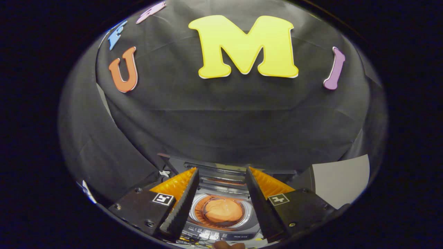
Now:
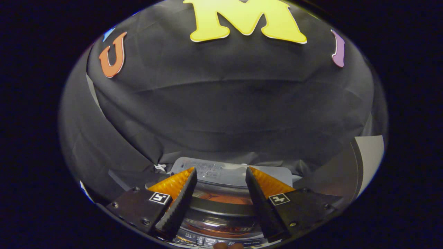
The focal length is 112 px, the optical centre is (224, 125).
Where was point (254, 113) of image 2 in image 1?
[248, 130]
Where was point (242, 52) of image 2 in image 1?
[241, 92]
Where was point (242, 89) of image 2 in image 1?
[240, 115]
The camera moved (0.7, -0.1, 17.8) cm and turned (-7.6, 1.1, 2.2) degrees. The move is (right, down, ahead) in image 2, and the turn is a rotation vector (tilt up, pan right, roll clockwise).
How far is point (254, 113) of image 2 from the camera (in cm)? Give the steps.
In image 1: (248, 130)
Lens distortion: small
With the camera's turn undone = (248, 130) rotated by (7.6, -1.1, -2.2) degrees = (246, 114)
Shift in x = 246 - 254 = -8 px, too small to triangulate
Depth ≈ 34.8 cm
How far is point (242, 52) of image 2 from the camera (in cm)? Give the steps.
In image 1: (241, 92)
Lens distortion: too large to triangulate
Depth ≈ 20.6 cm
